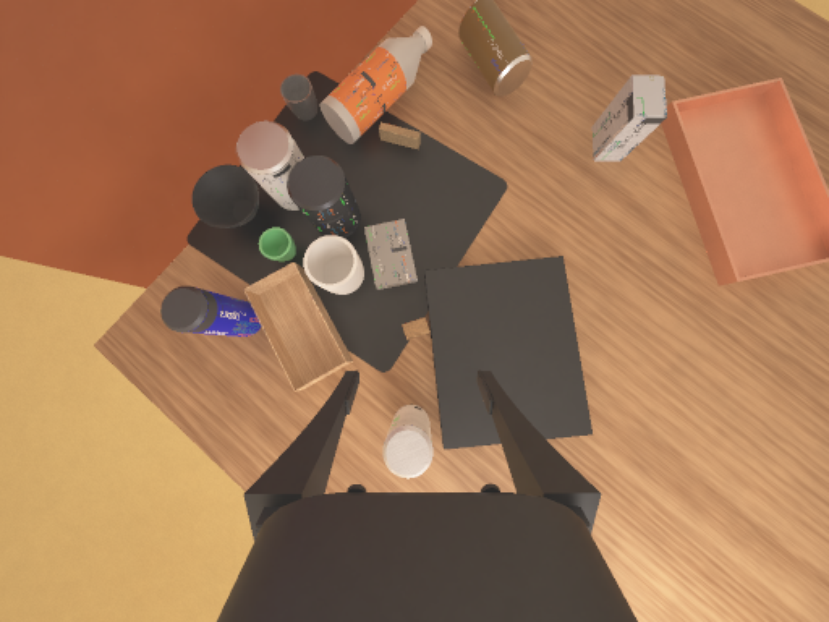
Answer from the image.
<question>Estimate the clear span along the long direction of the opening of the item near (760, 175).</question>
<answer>28 centimetres.</answer>
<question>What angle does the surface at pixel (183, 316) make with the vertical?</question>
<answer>89 degrees.</answer>
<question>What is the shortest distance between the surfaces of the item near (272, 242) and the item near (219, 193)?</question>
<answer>3 centimetres.</answer>
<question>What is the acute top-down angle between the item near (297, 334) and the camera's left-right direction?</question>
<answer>60 degrees.</answer>
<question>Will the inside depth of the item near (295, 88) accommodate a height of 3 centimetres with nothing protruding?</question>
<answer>Yes.</answer>
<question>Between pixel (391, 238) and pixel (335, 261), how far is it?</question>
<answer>9 centimetres.</answer>
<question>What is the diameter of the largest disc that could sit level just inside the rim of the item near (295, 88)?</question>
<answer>5 centimetres.</answer>
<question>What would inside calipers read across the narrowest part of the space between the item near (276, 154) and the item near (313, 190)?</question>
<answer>1 centimetre.</answer>
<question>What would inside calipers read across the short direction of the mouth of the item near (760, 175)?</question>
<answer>17 centimetres.</answer>
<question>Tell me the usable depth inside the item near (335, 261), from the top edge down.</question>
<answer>6 centimetres.</answer>
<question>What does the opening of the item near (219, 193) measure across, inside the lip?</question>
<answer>9 centimetres.</answer>
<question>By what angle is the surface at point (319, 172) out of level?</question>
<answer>0 degrees.</answer>
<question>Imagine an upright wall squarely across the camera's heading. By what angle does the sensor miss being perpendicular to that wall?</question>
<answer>7 degrees.</answer>
